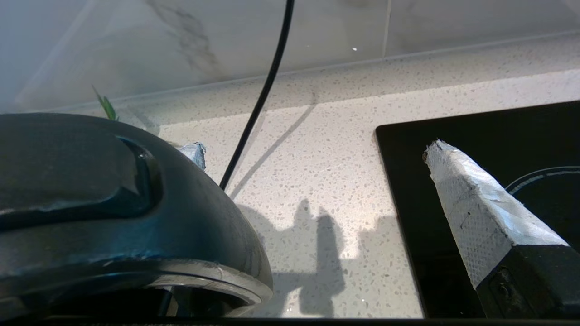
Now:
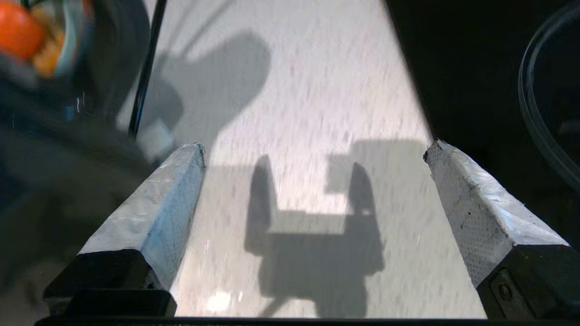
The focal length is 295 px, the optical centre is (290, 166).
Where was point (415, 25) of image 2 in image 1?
[409, 170]
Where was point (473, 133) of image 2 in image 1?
[457, 272]
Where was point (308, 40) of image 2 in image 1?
[322, 176]
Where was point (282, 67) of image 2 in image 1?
[300, 197]
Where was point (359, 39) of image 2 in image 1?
[363, 178]
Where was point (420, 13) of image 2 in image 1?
[413, 160]
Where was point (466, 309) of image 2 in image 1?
out of view
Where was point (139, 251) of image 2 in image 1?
on the gripper
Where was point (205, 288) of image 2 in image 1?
out of view
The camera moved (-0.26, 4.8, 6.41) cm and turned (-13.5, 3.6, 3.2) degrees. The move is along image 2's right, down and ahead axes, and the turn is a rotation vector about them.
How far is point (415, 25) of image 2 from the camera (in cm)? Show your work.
Match in image 1: (409, 170)
Lens distortion: small
Without the rotation = (409, 170) rotated by (13.5, -3.6, -3.2) degrees = (389, 94)
Disparity in y = 94 - 25 = 69 px
Pixels from centre = 94 - 166 = -72 px
Depth = (focal length * move down - pixels from centre * move ahead) / disparity = (295 * 4.8 - (-72) * 6.41) / 69 = (1416 - (-461.52)) / 69 = 1877.52 / 69 = 27.2 cm
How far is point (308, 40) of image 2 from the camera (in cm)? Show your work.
Match in image 1: (322, 176)
Lens distortion: small
Without the rotation = (322, 176) rotated by (13.5, -3.6, -3.2) degrees = (302, 104)
Disparity in y = 104 - 40 = 64 px
Pixels from centre = 104 - 166 = -62 px
Depth = (focal length * move down - pixels from centre * move ahead) / disparity = (295 * 4.8 - (-62) * 6.41) / 64 = (1416 - (-397.42)) / 64 = 1813.42 / 64 = 28.3 cm
